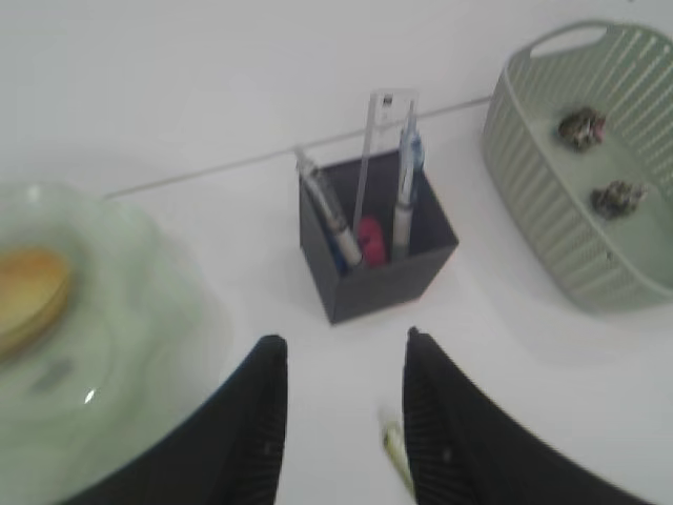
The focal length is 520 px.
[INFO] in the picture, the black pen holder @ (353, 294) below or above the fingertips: above
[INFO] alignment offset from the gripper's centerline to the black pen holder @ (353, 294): right: 6mm, down: 71mm
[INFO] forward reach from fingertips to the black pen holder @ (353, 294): 173mm
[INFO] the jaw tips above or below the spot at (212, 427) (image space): above
